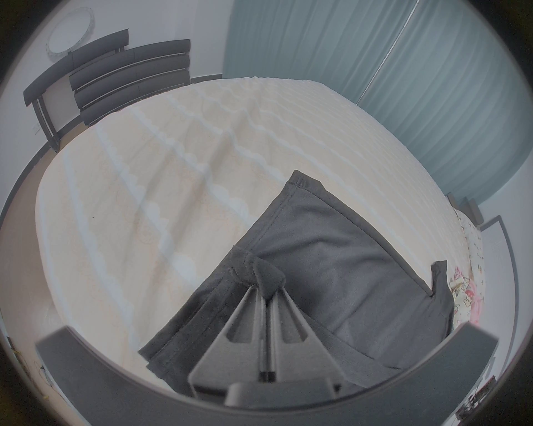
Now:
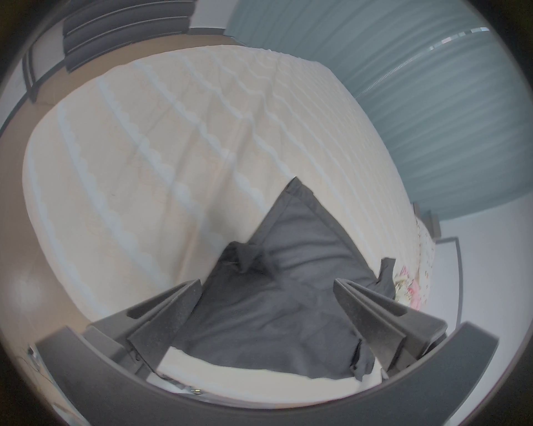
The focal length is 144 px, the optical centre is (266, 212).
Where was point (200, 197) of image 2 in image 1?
[169, 213]
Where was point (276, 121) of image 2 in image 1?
[263, 130]
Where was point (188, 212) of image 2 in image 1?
[154, 231]
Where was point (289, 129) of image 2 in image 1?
[280, 135]
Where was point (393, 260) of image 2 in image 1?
[444, 262]
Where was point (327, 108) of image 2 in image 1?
[324, 113]
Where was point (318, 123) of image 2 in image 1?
[315, 126]
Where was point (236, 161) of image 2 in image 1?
[212, 172]
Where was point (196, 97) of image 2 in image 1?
[177, 125]
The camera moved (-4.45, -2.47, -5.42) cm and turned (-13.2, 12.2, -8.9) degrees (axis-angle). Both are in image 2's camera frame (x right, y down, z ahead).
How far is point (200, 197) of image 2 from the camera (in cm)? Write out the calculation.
Match in image 1: (169, 213)
Lens distortion: too large to triangulate
Estimated depth ≈ 15.5 cm
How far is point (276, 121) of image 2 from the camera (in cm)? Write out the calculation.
Match in image 1: (263, 130)
Lens distortion: too large to triangulate
Estimated depth ≈ 25.1 cm
